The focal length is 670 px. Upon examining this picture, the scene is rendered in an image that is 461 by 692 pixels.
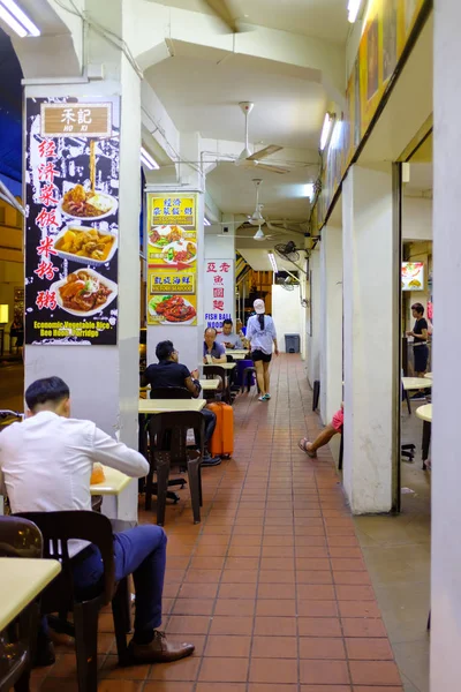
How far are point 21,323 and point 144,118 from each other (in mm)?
17705

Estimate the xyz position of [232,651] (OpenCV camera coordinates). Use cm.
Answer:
(1, 145, 319)

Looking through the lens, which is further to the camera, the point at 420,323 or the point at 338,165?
the point at 420,323

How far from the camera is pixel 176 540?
4.82 meters

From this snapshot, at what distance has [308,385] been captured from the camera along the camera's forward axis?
48.2 feet

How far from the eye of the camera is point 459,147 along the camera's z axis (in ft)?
7.03

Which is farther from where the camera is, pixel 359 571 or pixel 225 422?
pixel 225 422

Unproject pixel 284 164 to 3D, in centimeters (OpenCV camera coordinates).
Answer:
(85, -287, 1060)

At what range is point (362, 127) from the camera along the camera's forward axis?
4.66 metres

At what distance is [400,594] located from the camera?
3846 millimetres

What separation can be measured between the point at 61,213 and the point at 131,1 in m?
1.59

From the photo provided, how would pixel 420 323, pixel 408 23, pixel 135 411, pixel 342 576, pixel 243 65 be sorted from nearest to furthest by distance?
pixel 408 23
pixel 342 576
pixel 135 411
pixel 243 65
pixel 420 323

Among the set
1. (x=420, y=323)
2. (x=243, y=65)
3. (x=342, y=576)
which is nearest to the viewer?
(x=342, y=576)

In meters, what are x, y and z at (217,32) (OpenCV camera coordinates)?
(-0.11, -2.58, 5.54)

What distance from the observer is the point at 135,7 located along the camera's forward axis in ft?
16.0

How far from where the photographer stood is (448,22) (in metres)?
2.25

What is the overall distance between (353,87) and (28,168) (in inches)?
102

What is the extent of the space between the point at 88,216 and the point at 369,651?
3082 millimetres

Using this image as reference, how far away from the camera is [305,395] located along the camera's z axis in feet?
43.0

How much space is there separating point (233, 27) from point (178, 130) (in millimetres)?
3908

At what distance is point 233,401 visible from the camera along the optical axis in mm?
12109

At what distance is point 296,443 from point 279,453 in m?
0.62

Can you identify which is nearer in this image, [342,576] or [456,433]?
[456,433]
